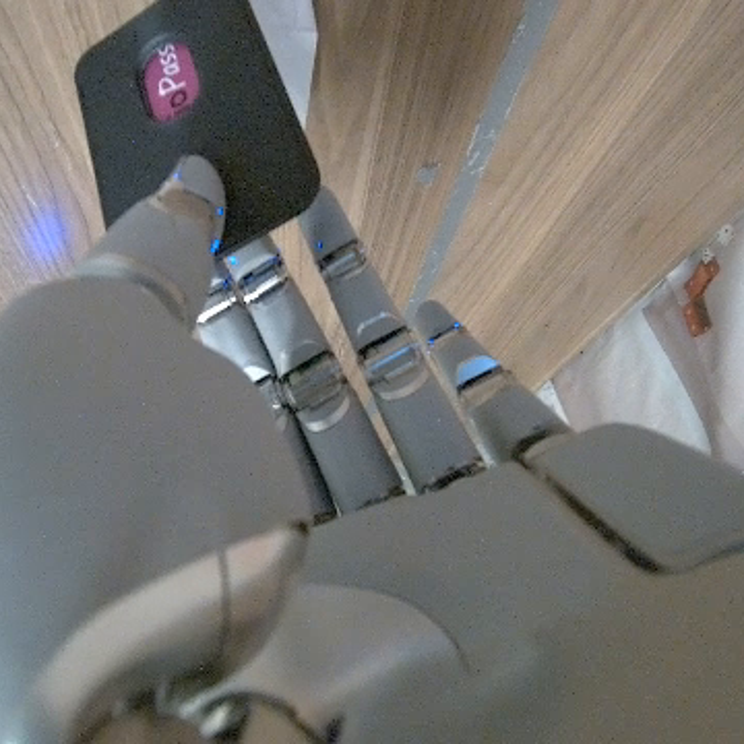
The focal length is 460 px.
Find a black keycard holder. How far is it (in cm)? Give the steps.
Pixel: (195, 114)
Edges: (93, 168), (284, 88)
Size in the image = √((284 - 93)² + (168 - 88)²) = 207 px
True size ≈ 6.1 cm
Distance from the camera = focal length · true size / size in the image = 460 · 6.1 / 207 = 13.6 cm
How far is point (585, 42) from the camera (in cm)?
25.7
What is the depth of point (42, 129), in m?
0.26
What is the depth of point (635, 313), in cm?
51.7
